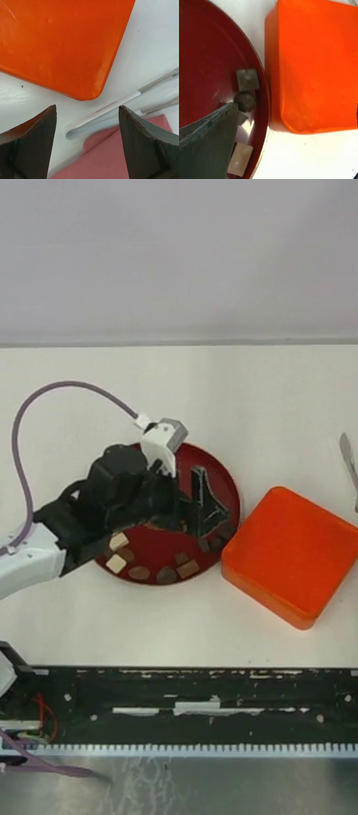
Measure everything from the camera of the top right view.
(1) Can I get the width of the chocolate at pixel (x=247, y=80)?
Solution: 26 millimetres
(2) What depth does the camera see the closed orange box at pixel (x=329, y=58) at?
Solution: 297 millimetres
